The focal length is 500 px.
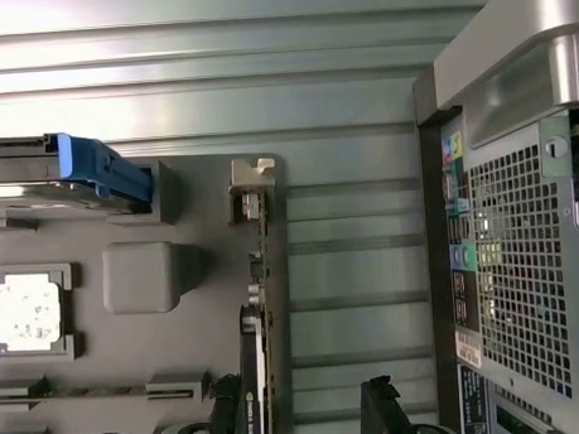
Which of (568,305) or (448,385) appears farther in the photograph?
(448,385)

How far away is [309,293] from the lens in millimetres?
346

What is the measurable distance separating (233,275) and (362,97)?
15.3 centimetres

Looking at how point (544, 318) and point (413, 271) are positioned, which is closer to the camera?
point (544, 318)

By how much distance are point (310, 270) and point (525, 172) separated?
15.9 centimetres

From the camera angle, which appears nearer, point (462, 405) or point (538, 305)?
point (538, 305)

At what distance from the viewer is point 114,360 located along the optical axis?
1.082 ft

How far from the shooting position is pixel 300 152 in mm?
351

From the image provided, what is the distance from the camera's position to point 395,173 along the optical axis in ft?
1.153

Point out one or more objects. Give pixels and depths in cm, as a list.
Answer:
- gpu (260,317): 26.2 cm

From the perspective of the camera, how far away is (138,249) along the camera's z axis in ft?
0.644

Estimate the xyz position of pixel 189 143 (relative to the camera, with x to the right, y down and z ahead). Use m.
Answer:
(-0.070, -0.051, 0.349)

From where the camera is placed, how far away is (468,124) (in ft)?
0.965

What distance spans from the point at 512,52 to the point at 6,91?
1.054ft

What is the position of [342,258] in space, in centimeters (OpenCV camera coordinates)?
(3.7, 2.9, 34.8)

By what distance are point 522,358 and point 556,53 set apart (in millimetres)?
144

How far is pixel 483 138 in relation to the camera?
27.6cm

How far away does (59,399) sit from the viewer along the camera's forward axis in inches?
11.97
